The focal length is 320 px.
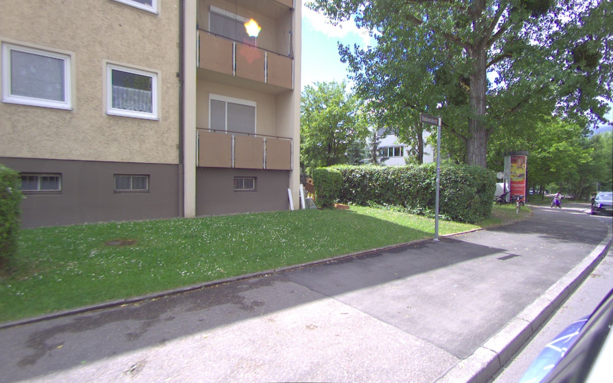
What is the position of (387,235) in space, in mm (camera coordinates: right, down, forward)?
(2051, 1110, 7682)

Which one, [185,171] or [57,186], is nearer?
[57,186]

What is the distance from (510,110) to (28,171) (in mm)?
17975

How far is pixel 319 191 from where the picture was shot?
12120 mm

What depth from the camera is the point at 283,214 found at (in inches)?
356

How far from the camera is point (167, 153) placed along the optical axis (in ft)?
29.0

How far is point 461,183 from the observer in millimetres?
10838

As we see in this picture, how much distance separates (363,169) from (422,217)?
13.3 feet

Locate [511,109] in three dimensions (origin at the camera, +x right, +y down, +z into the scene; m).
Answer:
(10.16, -3.68, 15.43)

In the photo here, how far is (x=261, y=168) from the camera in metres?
10.7

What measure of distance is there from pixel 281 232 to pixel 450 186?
6.98 m

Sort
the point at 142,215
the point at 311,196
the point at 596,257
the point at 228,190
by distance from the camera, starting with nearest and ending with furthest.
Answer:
the point at 596,257, the point at 142,215, the point at 228,190, the point at 311,196

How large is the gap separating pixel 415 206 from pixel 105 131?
10.3 m

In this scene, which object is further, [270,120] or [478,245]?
[270,120]

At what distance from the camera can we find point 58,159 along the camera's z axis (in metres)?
7.36

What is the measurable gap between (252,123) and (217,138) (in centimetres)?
234

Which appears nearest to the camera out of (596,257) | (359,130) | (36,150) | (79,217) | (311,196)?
(596,257)

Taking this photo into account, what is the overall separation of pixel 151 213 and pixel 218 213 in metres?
1.90

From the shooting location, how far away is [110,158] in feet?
26.2

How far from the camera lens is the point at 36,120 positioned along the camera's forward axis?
7083 mm

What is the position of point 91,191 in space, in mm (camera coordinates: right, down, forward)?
(-5172, 95, 7756)

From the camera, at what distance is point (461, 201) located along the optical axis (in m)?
10.9
